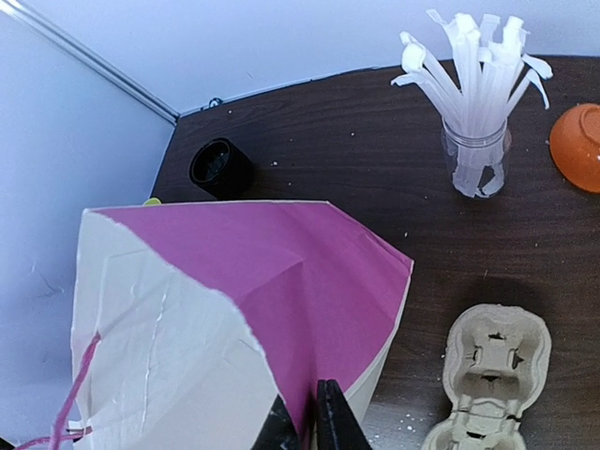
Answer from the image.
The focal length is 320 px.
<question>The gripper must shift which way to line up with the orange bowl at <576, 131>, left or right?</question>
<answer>right</answer>
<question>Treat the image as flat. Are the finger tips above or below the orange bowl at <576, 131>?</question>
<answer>below</answer>
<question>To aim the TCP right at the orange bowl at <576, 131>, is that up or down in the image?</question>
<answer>up</answer>
